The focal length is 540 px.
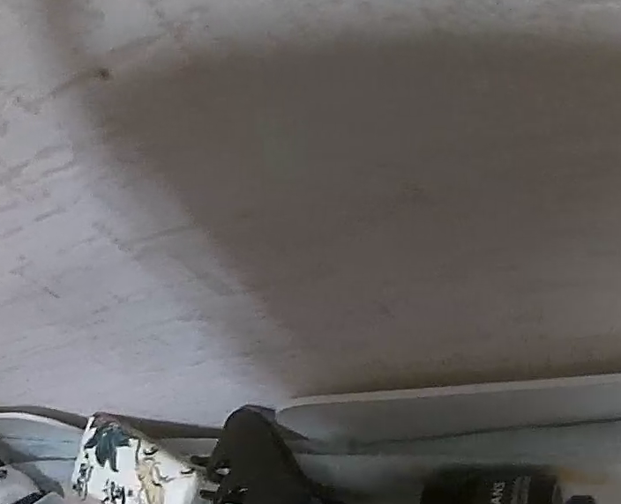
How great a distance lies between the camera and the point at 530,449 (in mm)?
135

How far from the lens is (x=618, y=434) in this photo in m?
0.127

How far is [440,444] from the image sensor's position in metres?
0.148

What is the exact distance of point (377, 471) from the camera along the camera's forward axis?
0.150m

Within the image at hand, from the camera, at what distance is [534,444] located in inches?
5.32
